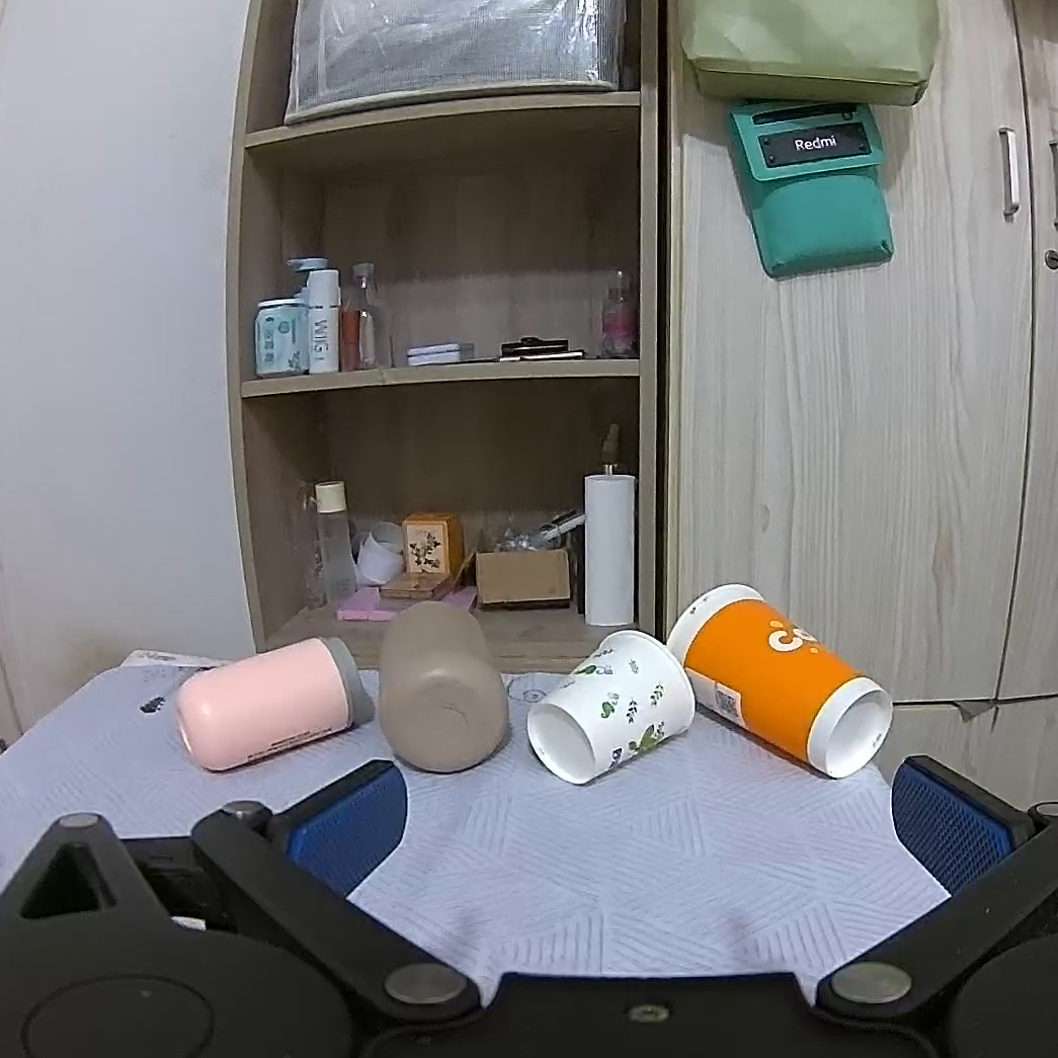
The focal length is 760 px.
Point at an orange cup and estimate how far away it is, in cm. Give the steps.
Pixel: (758, 672)
Edges: (682, 612), (872, 757)
Size in the image = √((872 − 682)² + (757 − 612)²) = 239 px
Actual size ≈ 15.4 cm
Distance from the camera = focal length × actual size ÷ size in the image = 760 × 15.4 ÷ 239 = 49.0 cm
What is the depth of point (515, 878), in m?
0.33
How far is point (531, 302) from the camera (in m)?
1.00
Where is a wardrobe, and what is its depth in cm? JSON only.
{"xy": [894, 443], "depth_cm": 72.7}
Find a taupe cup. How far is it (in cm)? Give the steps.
Pixel: (443, 705)
Edges: (380, 686), (504, 686)
Size in the image = 504 − 380 = 124 px
Actual size ≈ 7.1 cm
Distance from the camera = focal length × actual size ÷ size in the image = 760 × 7.1 ÷ 124 = 43.5 cm
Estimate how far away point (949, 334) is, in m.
0.69
